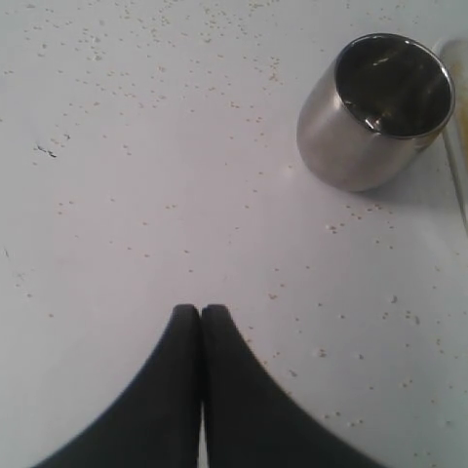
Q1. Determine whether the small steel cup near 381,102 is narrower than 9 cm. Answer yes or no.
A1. Yes.

